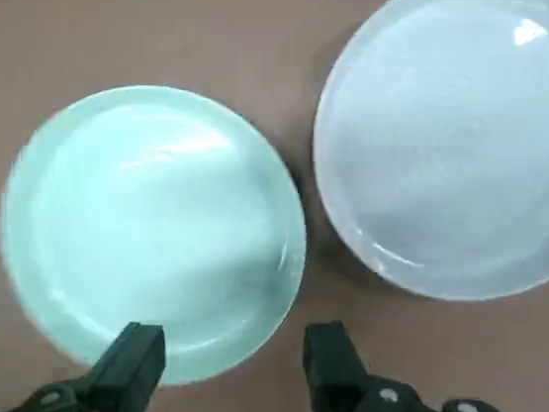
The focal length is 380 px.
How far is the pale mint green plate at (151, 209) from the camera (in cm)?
23.2
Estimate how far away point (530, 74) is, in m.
0.223
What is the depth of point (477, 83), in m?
0.225
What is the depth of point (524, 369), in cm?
25.9
